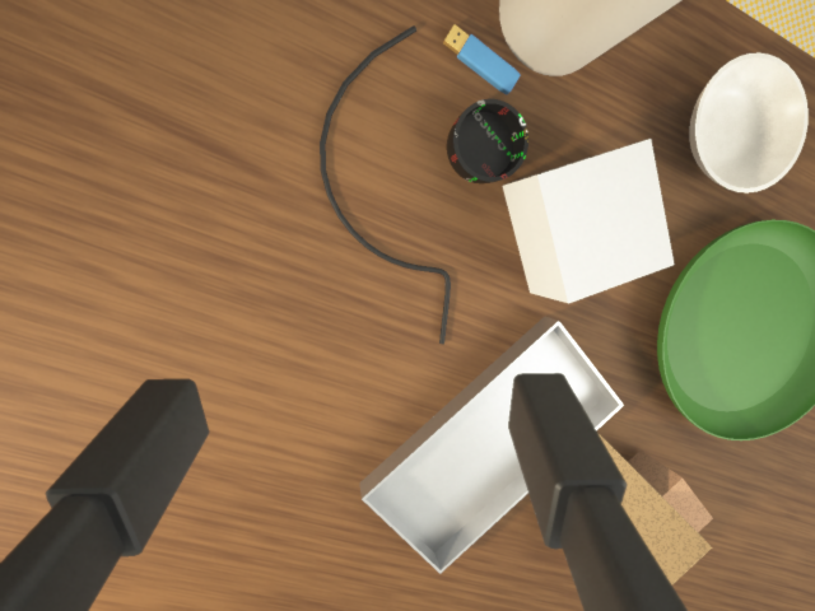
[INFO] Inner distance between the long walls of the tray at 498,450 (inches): 3.3
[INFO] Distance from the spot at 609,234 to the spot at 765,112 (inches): 7.1
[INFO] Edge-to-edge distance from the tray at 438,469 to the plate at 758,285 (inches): 1.6
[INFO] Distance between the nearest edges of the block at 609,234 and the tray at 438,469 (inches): 0.8
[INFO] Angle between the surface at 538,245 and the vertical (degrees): 0
